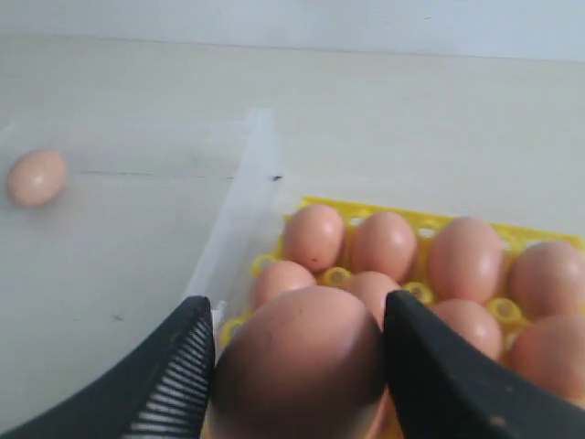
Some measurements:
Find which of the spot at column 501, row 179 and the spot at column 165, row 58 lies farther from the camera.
The spot at column 165, row 58.
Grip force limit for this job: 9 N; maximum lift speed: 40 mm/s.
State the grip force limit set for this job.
9 N
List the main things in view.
Brown eggs, a yellow egg tray, a clear plastic-looking container, dark gripper fingers
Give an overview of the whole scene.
A gripper with dark, ridged fingers is holding a brown egg in the foreground. Behind it, more brown eggs sit in a yellow tray, next to a clear plastic-looking container or divider. Another egg lies off to the left on a pale surface.
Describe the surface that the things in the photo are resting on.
They are on a plain, pale grey or off-white surface.
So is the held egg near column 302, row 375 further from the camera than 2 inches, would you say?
Yes.
